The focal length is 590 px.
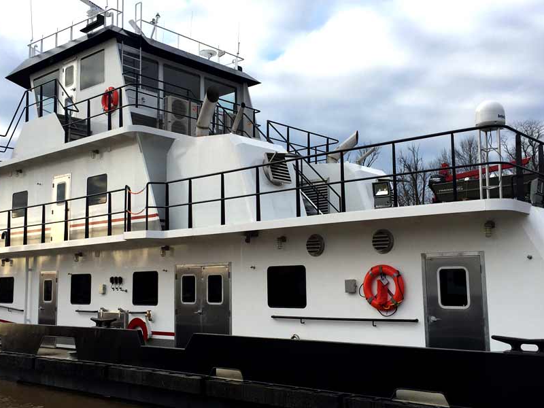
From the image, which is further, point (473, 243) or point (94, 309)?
point (94, 309)

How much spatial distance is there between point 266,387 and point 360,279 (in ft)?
5.83

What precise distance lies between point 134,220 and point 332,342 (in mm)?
4692

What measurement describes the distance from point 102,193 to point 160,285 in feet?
5.99

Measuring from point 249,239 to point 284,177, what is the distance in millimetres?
1500

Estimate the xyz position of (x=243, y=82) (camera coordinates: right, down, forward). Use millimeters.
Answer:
(-629, -2699, 13181)

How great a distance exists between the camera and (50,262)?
36.9 ft

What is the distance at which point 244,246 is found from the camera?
27.6 feet

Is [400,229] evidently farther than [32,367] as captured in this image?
No

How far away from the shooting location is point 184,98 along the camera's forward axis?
11.7 meters

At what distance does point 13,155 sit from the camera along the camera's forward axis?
1233cm

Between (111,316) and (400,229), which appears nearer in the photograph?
(400,229)

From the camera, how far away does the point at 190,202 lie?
863cm

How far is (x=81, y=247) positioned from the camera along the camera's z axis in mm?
10058

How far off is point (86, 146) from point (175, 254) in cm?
286

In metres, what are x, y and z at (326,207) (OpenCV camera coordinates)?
(0.89, 0.06, 9.68)

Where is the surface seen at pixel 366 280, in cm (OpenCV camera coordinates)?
(114, 93, 722)

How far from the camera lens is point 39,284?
11.4 metres

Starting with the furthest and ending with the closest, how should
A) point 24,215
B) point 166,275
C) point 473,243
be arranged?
point 24,215
point 166,275
point 473,243

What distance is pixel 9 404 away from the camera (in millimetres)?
8499

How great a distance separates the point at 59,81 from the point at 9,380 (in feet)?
19.6

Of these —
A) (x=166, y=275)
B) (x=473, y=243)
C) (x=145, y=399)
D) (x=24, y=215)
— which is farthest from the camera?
(x=24, y=215)

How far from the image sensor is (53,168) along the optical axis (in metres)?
11.4
